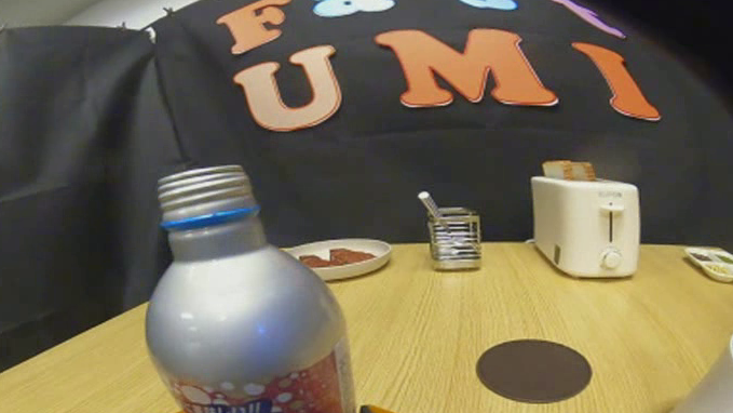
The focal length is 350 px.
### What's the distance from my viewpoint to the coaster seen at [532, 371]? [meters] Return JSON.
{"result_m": 0.219}

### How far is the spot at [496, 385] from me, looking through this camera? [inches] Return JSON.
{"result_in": 8.2}

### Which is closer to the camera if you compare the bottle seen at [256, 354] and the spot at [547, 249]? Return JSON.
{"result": "bottle seen at [256, 354]"}

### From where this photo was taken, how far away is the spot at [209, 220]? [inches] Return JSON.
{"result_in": 3.5}

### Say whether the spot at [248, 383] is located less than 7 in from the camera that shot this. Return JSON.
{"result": true}

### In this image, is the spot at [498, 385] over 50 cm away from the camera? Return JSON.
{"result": false}

